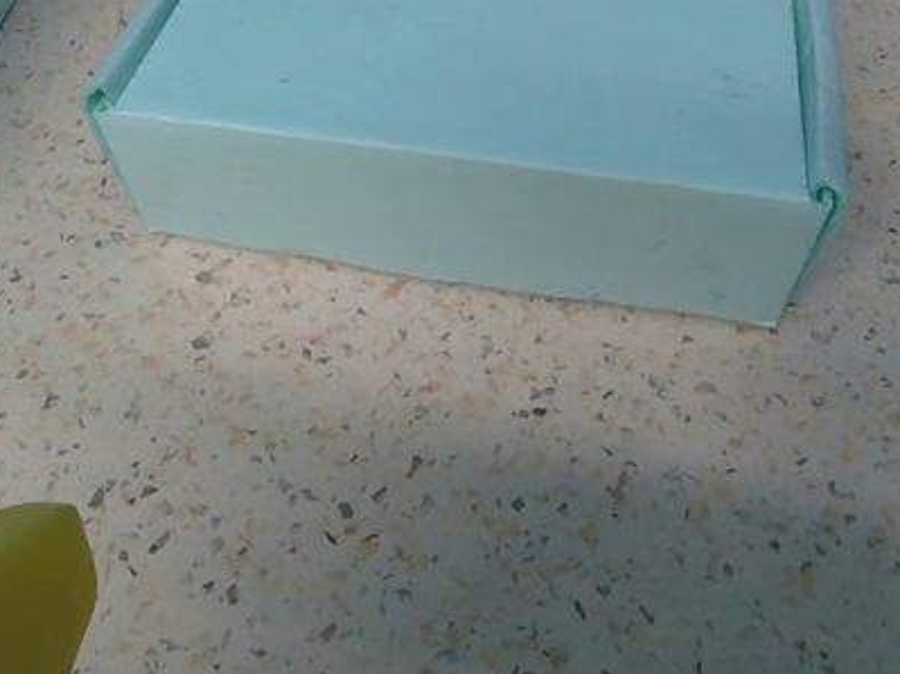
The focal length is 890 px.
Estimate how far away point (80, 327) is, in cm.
19.2
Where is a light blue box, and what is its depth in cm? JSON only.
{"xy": [436, 75], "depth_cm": 18.5}
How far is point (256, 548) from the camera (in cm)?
16.4
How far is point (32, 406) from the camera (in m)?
0.18
